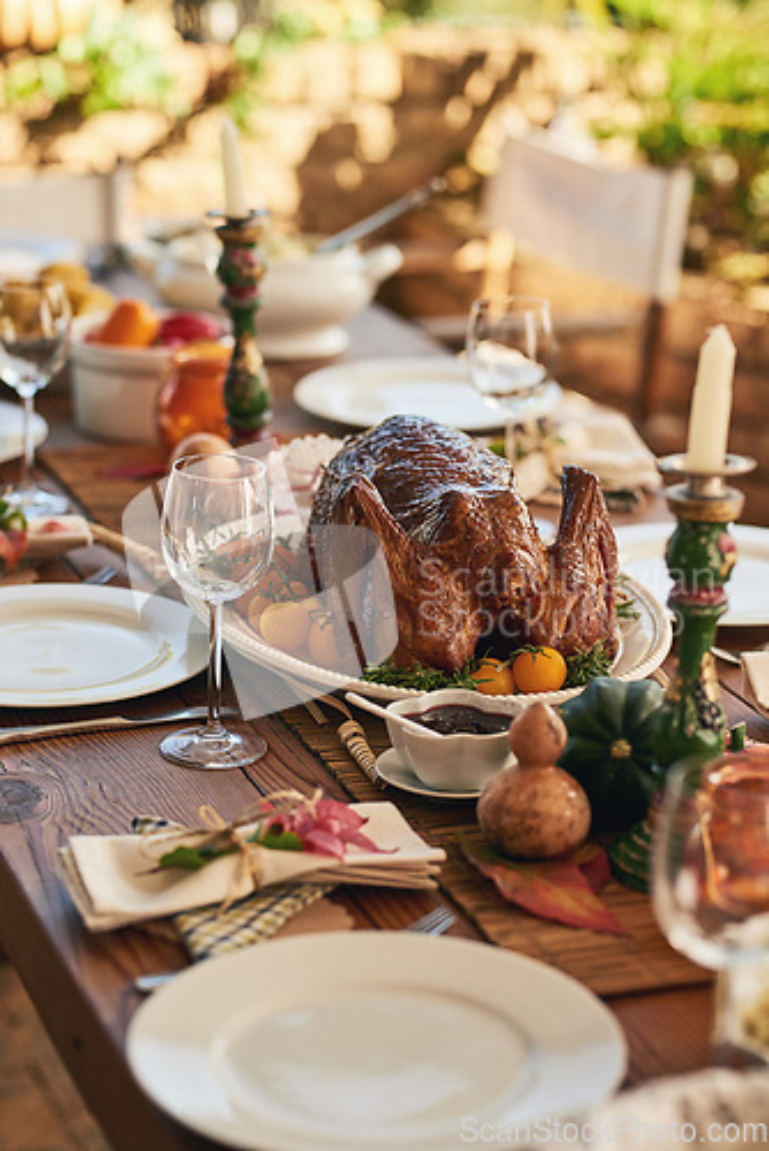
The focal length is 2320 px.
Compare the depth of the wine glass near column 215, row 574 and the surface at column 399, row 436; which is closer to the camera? For the wine glass near column 215, row 574 versus the surface at column 399, row 436, closer to the camera is the wine glass near column 215, row 574.
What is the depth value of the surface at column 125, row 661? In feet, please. The camera sees the surface at column 125, row 661 at a depth of 5.5 feet.
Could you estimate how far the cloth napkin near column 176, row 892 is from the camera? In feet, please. From the viewpoint of this photo, the cloth napkin near column 176, row 892 is 4.3 feet away.
